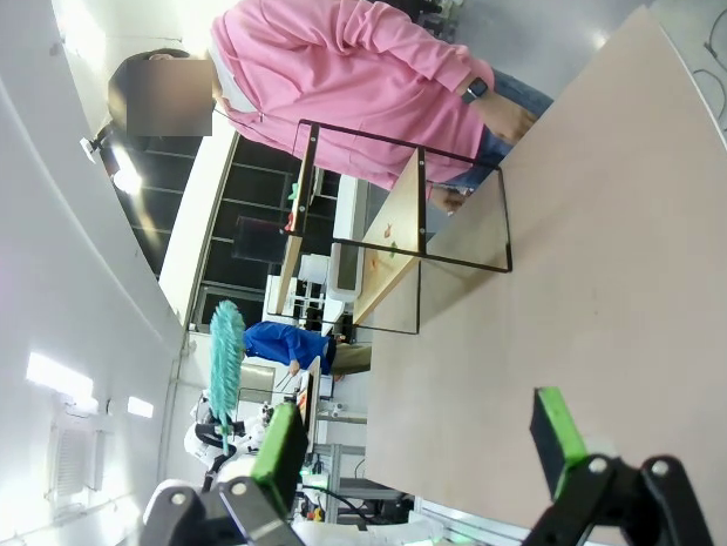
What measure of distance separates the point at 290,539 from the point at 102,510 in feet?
12.53

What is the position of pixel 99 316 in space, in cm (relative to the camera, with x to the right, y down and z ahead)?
(-196.2, 30.9, 275.1)

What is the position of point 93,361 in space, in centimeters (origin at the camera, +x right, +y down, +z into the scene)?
(-199.2, 63.4, 267.5)

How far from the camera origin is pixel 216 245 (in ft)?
16.58

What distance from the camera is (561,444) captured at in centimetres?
9.7

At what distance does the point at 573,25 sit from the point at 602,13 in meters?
0.20

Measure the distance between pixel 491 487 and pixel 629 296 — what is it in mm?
341

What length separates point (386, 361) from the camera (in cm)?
127.2

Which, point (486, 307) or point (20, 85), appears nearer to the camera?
point (486, 307)

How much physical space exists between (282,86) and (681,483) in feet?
2.74

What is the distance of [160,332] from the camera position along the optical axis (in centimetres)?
422.8

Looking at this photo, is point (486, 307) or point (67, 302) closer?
point (486, 307)

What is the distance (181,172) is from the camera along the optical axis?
5004 millimetres

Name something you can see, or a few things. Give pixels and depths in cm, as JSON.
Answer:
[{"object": "shelf", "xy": [403, 227], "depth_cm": 66.3}]

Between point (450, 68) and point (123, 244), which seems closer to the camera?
point (450, 68)

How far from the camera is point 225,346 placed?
921 millimetres

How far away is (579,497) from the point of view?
77mm

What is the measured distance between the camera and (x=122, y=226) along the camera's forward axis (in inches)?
116.76
